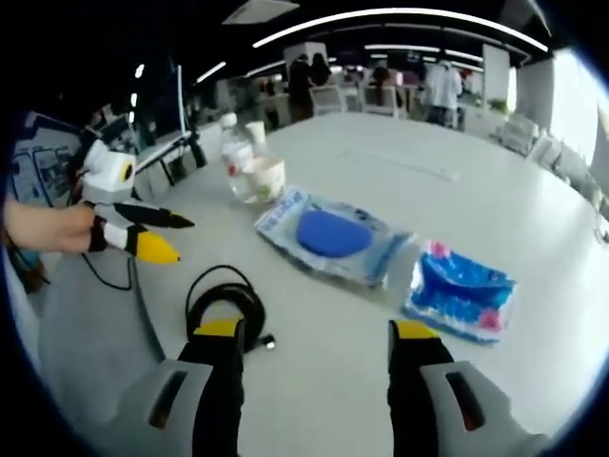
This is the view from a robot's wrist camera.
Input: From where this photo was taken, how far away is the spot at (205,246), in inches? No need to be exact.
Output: about 12 in
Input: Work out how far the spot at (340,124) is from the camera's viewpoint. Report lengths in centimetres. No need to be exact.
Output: about 80 cm
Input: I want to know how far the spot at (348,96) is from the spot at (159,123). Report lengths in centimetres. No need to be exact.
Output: about 318 cm
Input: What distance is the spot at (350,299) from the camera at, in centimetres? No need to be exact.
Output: about 21 cm
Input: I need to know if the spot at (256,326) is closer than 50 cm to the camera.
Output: yes
